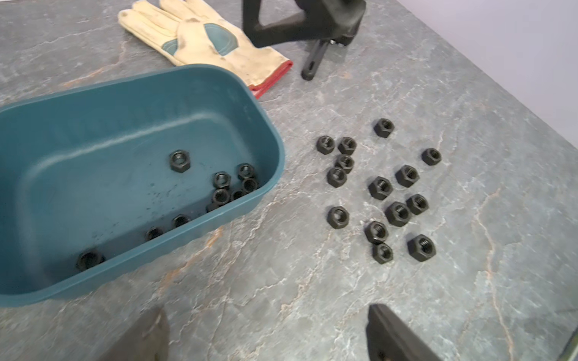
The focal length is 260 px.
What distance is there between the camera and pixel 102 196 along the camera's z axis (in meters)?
0.238

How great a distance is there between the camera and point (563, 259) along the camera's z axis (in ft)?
1.167

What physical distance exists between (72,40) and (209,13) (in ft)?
0.670

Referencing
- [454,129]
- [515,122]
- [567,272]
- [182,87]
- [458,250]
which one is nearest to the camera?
[182,87]

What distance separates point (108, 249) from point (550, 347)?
44.5 centimetres

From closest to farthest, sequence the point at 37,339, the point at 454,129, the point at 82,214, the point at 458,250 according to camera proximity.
the point at 37,339, the point at 82,214, the point at 458,250, the point at 454,129

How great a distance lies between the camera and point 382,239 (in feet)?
0.945

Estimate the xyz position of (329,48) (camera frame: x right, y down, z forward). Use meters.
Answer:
(0.070, -0.223, 0.465)

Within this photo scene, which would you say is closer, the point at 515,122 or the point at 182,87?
the point at 182,87

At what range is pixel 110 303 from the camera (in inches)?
7.97

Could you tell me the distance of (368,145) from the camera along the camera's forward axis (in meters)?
0.369

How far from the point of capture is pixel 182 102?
28.8 cm

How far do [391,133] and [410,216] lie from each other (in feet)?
0.435

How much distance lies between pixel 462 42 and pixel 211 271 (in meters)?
0.646

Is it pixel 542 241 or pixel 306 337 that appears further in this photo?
pixel 542 241

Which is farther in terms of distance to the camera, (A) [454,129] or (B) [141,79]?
(A) [454,129]

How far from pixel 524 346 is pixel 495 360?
0.042 meters

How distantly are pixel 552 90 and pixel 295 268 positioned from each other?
553 mm

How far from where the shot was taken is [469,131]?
17.34 inches

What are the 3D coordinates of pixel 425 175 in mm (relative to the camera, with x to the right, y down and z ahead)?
(183, -7, 368)

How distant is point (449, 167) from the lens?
1.270 ft

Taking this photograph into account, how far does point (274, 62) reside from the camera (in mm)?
391

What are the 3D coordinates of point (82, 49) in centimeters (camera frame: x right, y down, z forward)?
(-28.6, -16.9, 32.1)
